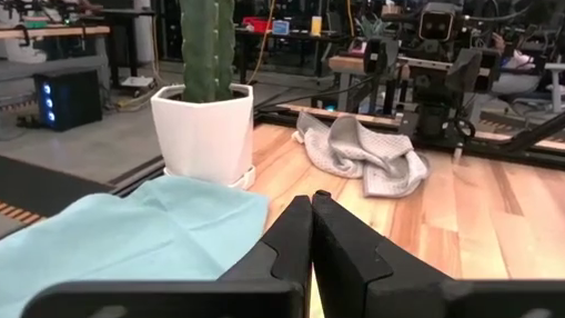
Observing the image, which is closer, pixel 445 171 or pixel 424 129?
pixel 445 171

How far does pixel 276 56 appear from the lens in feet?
15.805

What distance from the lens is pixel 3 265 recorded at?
32.5cm

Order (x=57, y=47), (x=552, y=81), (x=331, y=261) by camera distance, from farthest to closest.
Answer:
(x=57, y=47), (x=552, y=81), (x=331, y=261)

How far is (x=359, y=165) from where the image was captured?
0.587 meters

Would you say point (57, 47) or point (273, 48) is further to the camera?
point (273, 48)

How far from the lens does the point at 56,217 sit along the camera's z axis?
0.395 metres

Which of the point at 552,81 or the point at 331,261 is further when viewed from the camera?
the point at 552,81

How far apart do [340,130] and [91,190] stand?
200.0 centimetres

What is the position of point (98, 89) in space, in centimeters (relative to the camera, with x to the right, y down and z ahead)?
(-172.7, -65.0, 330.1)

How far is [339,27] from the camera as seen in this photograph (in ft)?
12.380

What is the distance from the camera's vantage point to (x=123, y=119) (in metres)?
3.495

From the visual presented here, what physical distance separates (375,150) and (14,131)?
3448 mm

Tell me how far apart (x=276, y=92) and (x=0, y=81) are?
259.1 cm

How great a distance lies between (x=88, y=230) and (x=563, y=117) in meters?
0.747

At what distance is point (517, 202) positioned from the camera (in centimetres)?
52.4

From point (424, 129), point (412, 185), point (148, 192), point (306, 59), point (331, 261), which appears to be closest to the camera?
point (331, 261)

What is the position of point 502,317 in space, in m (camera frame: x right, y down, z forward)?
(0.022, 0.016, 0.037)

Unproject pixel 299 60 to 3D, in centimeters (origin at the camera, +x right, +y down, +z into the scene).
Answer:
(22.0, -131.0, 476.2)

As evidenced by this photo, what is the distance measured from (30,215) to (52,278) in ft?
6.248

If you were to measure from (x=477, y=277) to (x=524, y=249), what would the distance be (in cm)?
9.4

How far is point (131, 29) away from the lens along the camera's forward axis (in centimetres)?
413.4

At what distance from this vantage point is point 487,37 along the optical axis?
553 millimetres
